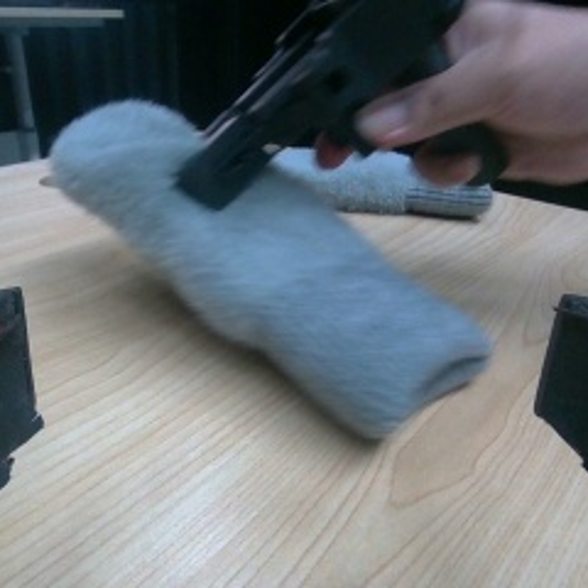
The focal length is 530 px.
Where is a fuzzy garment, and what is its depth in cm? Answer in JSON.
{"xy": [282, 278], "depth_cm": 21.2}
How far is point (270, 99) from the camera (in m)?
0.200
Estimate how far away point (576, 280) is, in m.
0.311
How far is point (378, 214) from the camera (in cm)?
41.1
